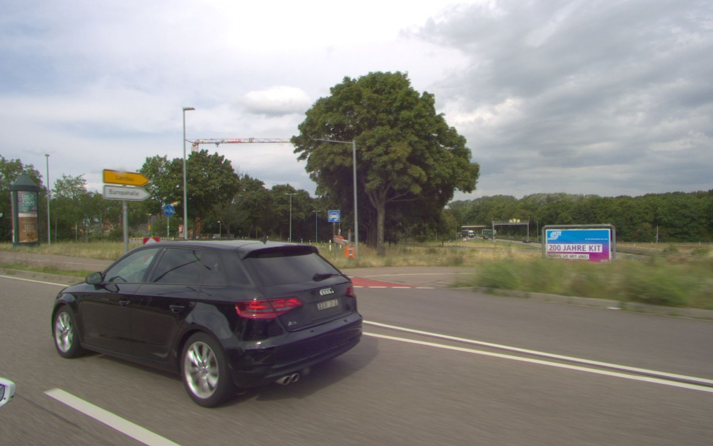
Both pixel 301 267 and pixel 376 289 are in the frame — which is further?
pixel 376 289

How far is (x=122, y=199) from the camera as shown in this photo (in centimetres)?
1230

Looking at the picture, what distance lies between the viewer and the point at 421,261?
61.1 feet

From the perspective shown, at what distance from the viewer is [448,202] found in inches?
1221

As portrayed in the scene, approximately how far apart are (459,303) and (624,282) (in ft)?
11.8

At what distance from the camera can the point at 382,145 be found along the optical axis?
2293 cm

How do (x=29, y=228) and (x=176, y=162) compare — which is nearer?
(x=29, y=228)

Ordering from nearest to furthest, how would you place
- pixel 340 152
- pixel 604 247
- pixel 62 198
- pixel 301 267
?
pixel 301 267 → pixel 340 152 → pixel 604 247 → pixel 62 198

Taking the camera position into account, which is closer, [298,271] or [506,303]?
[298,271]

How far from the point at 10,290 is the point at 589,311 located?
539 inches

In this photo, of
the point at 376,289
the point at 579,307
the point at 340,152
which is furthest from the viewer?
the point at 340,152

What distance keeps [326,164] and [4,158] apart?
51443 mm

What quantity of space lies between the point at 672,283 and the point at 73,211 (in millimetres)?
65012

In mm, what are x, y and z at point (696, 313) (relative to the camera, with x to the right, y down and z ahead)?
(6296, 1607, 7158)

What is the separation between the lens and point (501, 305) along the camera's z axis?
28.0 ft

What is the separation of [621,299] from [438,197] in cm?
2793

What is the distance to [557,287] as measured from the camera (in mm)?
9387

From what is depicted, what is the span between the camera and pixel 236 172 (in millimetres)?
63930

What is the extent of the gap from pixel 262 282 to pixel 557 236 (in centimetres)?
5620

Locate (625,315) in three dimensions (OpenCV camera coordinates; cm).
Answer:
(521, 171, 752)

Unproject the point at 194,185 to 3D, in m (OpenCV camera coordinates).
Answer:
(-22.92, -5.04, 56.63)

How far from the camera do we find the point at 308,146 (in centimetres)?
3000

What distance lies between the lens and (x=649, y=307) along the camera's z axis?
7.69 meters
